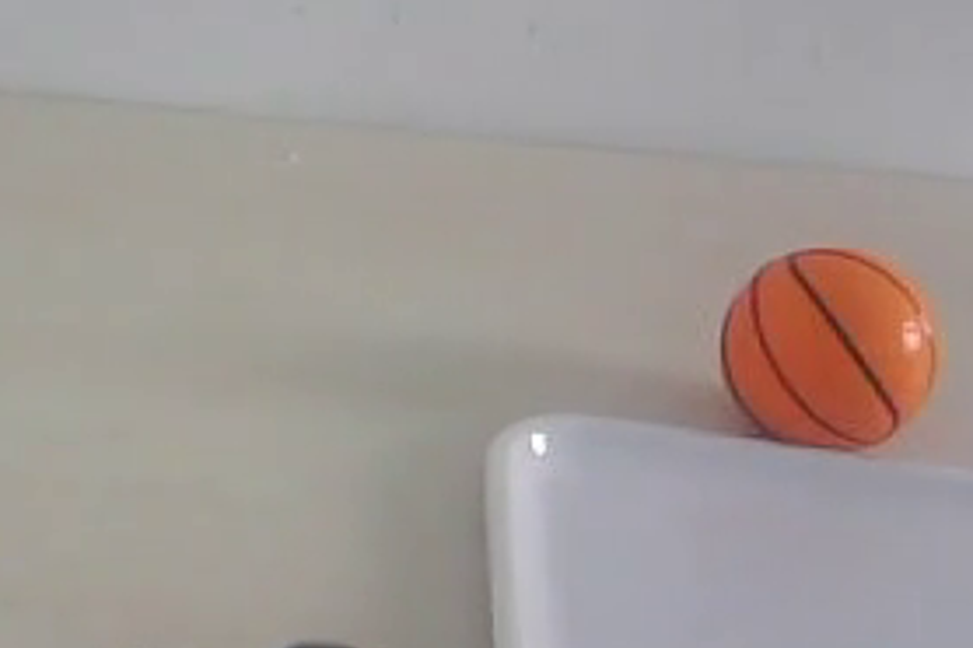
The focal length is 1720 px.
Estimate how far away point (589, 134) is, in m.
0.705
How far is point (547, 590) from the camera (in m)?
0.449
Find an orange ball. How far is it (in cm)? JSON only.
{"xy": [827, 334], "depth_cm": 50.0}
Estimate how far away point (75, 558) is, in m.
0.446
